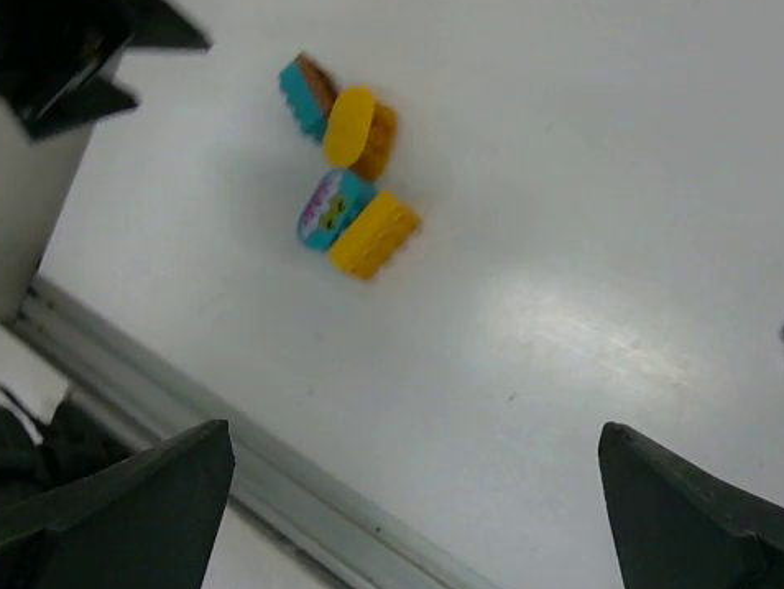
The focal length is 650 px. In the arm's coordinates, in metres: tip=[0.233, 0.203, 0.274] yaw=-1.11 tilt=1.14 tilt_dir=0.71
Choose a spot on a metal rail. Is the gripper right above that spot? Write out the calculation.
Metal rail: at (392, 573)
Going straight down, the gripper lands at: (643, 468)
Error right in the picture ≈ -0.173 m
Error up in the picture ≈ -0.068 m
Picture right, in the arm's axes = (cos(yaw), sin(yaw)) = (cos(-1.11), sin(-1.11)) = (0.445, -0.896)
Picture up, in the arm's axes = (-sin(yaw), cos(yaw)) = (0.896, 0.445)
Move = error right · picture right + error up · picture up = -0.173 · (0.445, -0.896) + (-0.068) · (0.896, 0.445) = (-0.138, 0.125) m
New position = tip + move = (0.233, 0.203) + (-0.138, 0.125) = (0.095, 0.328) m
Length of the move = √((-0.138)² + 0.125²) = 0.186 m
Lined up (within 0.02 m)? 0.186 ≥ 0.02, so no
